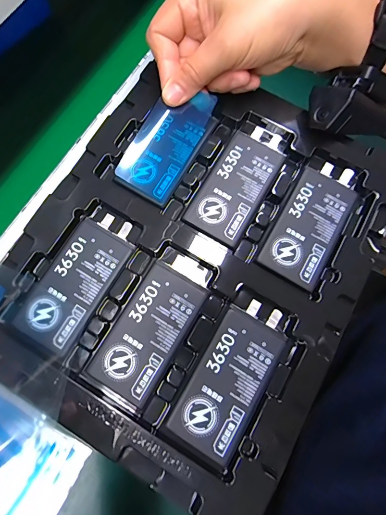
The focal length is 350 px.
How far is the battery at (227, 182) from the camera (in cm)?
25.7
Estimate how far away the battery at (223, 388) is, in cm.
21.8
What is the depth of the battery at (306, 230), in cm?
25.0
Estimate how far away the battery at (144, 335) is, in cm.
22.7
